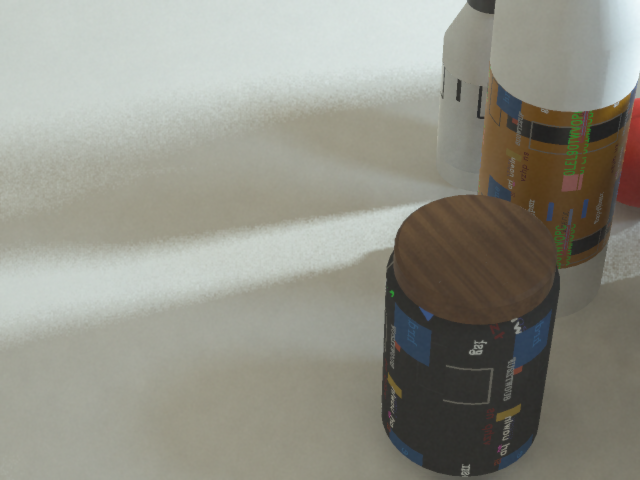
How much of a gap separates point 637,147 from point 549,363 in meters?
0.145

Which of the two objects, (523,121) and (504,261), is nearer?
(504,261)

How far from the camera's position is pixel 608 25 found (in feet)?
2.246

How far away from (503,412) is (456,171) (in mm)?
229

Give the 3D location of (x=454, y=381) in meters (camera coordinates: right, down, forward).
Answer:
(0.064, 0.067, 0.680)

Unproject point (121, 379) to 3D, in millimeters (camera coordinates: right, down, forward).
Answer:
(-108, 76, 785)

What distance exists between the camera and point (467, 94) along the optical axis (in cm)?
84.5

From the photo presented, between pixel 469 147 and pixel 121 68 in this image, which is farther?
pixel 121 68

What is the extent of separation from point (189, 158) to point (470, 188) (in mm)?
180

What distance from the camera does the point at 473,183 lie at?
35.04 inches

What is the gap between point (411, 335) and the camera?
675 millimetres

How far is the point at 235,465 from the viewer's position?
0.742m

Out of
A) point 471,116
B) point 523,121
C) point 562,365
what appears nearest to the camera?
point 523,121

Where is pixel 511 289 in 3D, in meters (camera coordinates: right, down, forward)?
(0.087, 0.023, 0.654)

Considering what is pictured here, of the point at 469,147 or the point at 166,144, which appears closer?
the point at 469,147

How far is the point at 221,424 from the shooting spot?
2.499ft

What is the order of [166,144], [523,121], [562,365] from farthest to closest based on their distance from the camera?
[166,144] > [562,365] > [523,121]

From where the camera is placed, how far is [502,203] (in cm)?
69.6

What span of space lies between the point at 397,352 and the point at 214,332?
5.93 inches

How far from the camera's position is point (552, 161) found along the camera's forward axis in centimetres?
73.5

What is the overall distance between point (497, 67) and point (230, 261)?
21.5cm

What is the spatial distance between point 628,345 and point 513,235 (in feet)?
0.517

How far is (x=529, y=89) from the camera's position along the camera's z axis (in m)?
0.711
